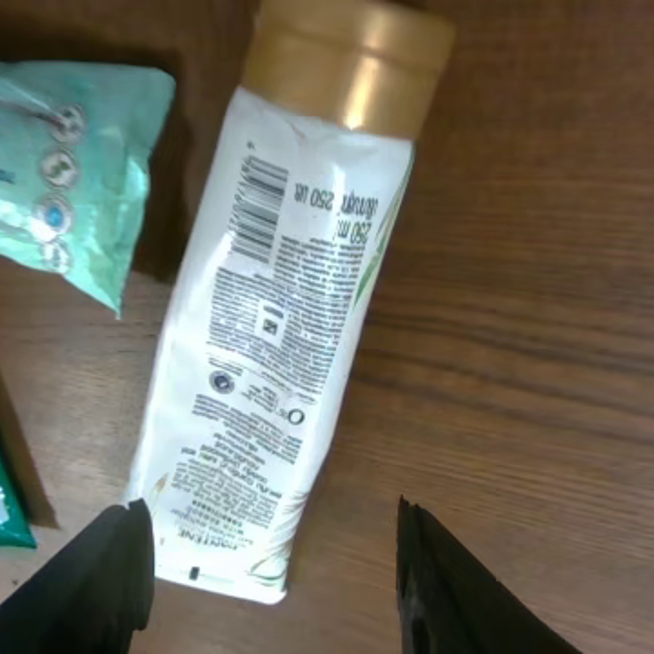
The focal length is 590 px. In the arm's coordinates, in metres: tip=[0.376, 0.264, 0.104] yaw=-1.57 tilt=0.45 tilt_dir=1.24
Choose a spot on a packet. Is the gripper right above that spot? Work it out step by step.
Packet: at (19, 138)
Spot straight below the gripper: (400, 347)
Offset right in the picture ≈ -0.125 m
Offset up in the picture ≈ 0.064 m
Picture right, in the arm's axes = (cos(yaw), sin(yaw)) = (cos(-1.57), sin(-1.57)) = (0.001, -1.000)
Picture up, in the arm's axes = (-sin(yaw), cos(yaw)) = (1.000, 0.001)
Move = offset right × picture right + offset up × picture up = -0.125 × (0.001, -1.000) + 0.064 × (1.000, 0.001) = (0.064, 0.125) m
New position = tip + move = (0.376, 0.264) + (0.064, 0.125) = (0.440, 0.389) m
Length of the move = √(0.064² + 0.125²) = 0.140 m
Lined up (within 0.02 m)? 0.140 ≥ 0.02, so no
